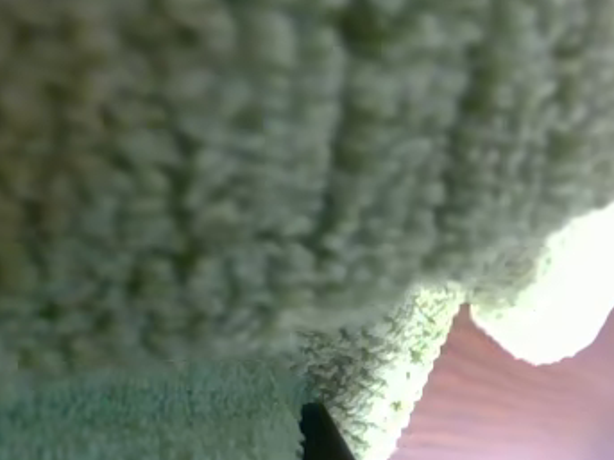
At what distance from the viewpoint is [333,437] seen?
0.255 ft

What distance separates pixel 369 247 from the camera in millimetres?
64

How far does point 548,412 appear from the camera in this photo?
227 millimetres

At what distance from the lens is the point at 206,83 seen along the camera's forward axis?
0.165 feet

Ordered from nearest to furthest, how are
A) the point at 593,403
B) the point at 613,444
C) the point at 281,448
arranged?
the point at 281,448 < the point at 593,403 < the point at 613,444

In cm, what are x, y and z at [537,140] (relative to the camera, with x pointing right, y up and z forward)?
(2.5, 1.0, 6.5)

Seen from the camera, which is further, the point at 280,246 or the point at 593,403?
the point at 593,403

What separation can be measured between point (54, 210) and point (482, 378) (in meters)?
0.14

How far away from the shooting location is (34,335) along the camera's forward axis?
5.9 cm

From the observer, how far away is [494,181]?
66mm

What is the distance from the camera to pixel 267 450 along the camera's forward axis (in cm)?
7.3

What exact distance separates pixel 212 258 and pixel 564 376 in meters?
0.20

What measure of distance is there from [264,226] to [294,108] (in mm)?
13

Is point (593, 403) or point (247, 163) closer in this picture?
point (247, 163)

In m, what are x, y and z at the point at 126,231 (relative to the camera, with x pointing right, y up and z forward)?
(-0.018, 0.000, 0.056)

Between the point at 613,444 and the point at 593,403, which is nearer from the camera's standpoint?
the point at 593,403

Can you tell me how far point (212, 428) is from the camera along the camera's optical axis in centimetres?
7.0

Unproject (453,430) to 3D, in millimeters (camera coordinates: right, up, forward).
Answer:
(42, -57, 168)

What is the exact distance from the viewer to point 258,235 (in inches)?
2.36

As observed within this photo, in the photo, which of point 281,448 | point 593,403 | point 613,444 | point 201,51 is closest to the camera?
point 201,51

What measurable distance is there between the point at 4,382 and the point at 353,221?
4.1 centimetres

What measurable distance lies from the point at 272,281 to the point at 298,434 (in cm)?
2.6
